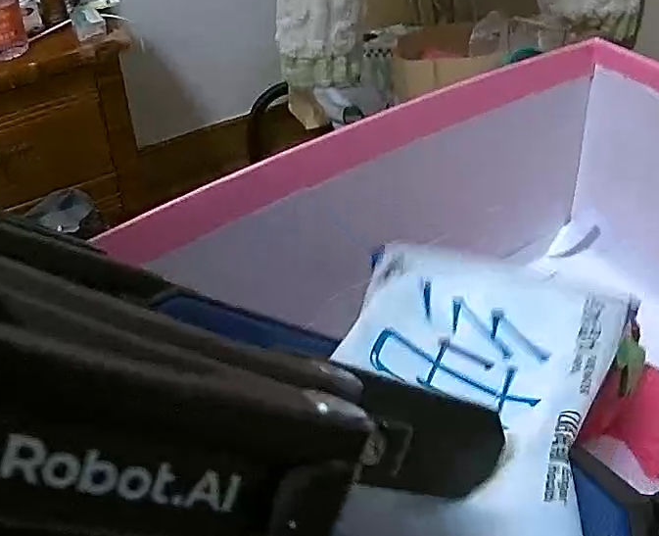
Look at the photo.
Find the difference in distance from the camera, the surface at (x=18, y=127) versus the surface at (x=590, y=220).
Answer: 0.685 m
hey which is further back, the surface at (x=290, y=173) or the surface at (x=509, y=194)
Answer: the surface at (x=509, y=194)
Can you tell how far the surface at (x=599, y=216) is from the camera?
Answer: 0.318 m
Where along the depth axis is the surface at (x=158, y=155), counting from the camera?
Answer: 1.552 m
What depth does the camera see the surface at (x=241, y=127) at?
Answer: 1.645 m
